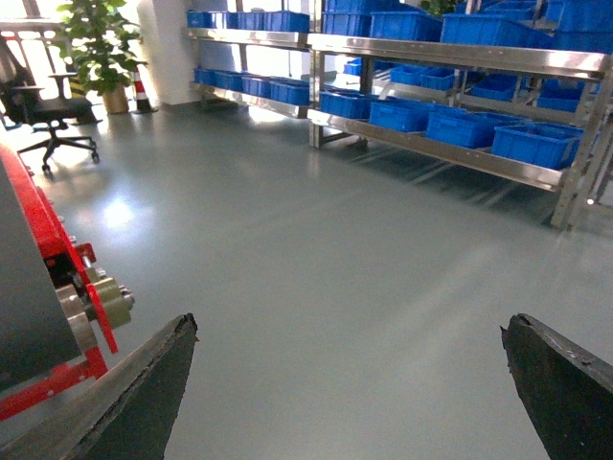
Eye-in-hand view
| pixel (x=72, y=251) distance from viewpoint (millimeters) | 527 |
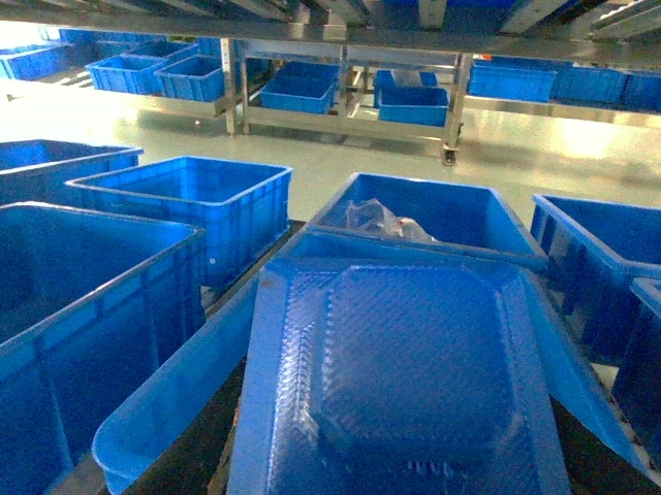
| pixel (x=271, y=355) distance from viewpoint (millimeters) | 67 |
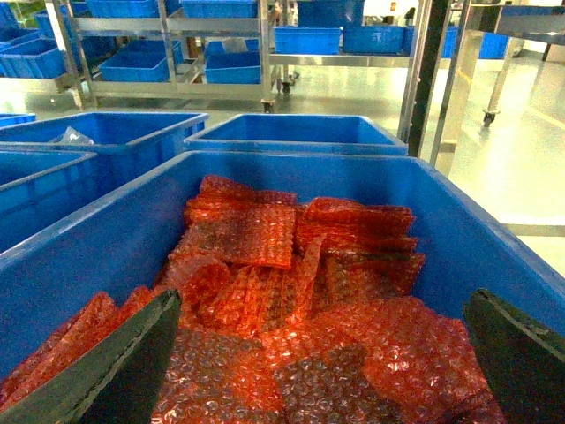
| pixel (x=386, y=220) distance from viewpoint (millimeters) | 449 |
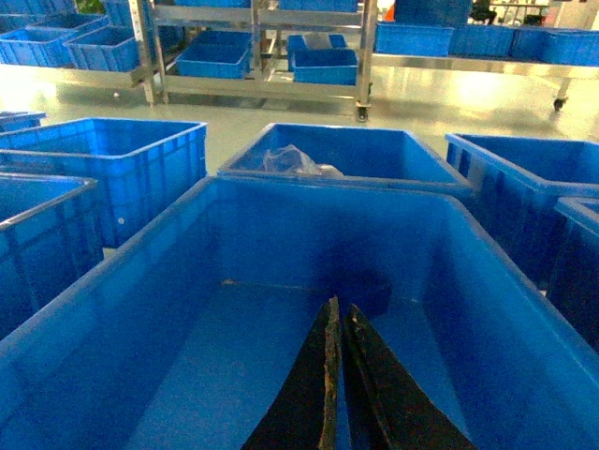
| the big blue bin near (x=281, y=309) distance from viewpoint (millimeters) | 500 |
